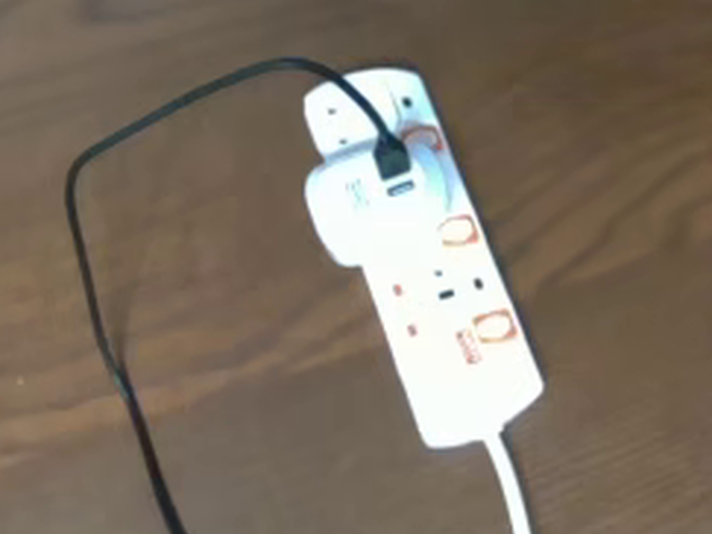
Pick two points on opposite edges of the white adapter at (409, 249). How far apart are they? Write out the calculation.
Real span: about 19.6 cm
Edges: (347, 94), (484, 438)
Span in pixels = sqrt((484 - 347)^2 + (438 - 94)^2) = 370 px
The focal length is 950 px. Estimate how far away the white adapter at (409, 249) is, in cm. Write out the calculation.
Depth = focal length * real span / span in pixels = 950 * 19.6 / 370 = 50.3 cm
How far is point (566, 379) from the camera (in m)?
0.486
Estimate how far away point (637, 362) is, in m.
0.484
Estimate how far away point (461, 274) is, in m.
0.483
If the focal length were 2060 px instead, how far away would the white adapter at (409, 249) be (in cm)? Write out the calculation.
Depth = focal length * real span / span in pixels = 2060 * 19.6 / 370 = 109.1 cm
